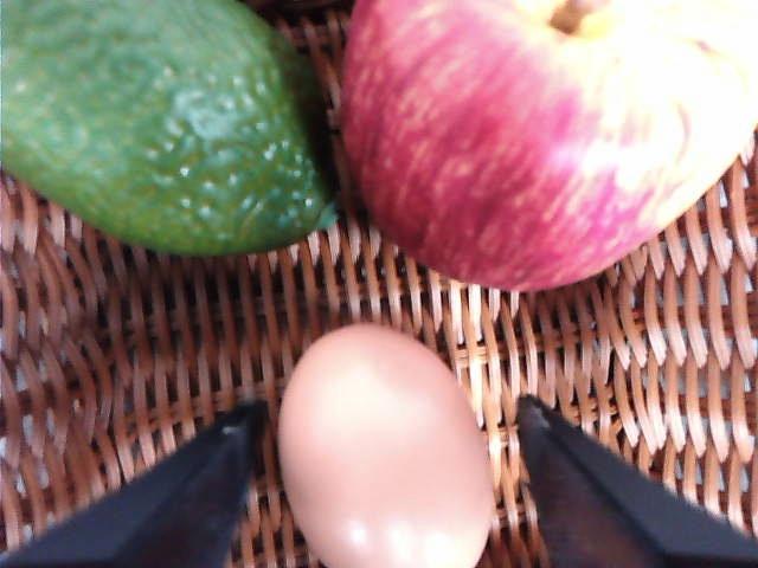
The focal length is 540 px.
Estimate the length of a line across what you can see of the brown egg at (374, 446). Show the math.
Actual size ≈ 4.2 cm
Opposite edges: (278, 446), (485, 446)
Size in the image = 485 - 278 = 207 px
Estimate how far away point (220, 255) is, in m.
0.105
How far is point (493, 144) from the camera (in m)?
0.071
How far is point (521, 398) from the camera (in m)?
0.123
